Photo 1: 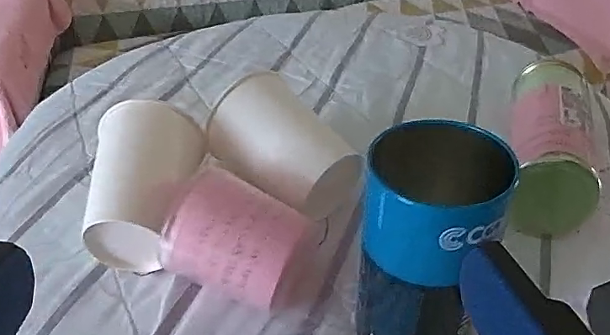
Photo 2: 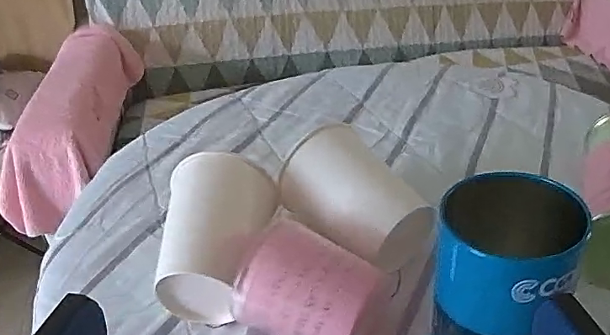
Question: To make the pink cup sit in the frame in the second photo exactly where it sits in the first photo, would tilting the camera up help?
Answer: No.

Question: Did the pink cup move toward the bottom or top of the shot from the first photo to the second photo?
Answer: Bottom.

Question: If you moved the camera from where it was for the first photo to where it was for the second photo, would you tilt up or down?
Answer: Up.

